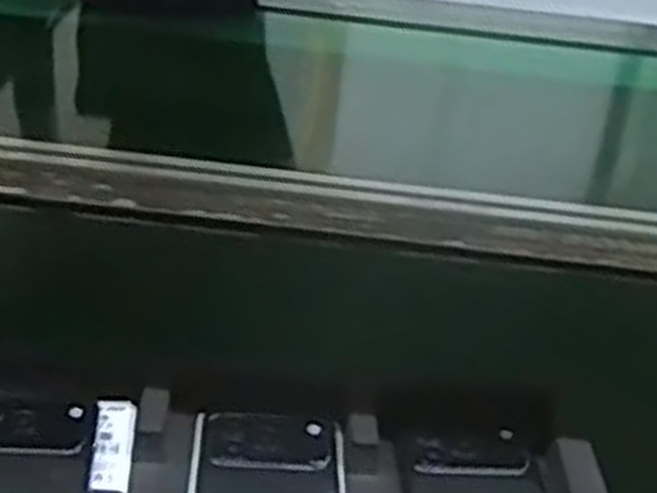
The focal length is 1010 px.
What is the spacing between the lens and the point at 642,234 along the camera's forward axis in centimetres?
96.4

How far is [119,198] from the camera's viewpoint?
0.920 m

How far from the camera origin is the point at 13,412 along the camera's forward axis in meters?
0.550

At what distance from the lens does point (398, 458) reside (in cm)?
55.8

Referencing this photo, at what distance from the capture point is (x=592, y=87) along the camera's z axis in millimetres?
2588

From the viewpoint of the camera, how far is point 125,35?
1.331 meters

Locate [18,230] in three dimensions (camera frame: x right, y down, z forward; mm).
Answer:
(-276, -13, 900)

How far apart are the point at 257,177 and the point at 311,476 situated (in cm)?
49.9

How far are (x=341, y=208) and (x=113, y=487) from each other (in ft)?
1.569

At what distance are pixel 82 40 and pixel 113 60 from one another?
0.045 metres

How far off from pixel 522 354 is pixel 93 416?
0.453 m

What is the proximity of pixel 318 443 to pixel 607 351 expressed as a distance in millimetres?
421

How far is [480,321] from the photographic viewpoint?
894mm

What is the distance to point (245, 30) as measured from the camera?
4.372ft

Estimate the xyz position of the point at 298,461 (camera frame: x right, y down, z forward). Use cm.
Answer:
(-1.7, 11.8, 54.4)

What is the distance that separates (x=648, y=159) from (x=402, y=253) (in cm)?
172.9

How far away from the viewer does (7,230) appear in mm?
901

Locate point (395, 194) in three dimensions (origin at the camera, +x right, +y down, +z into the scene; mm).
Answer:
(64, -48, 1001)
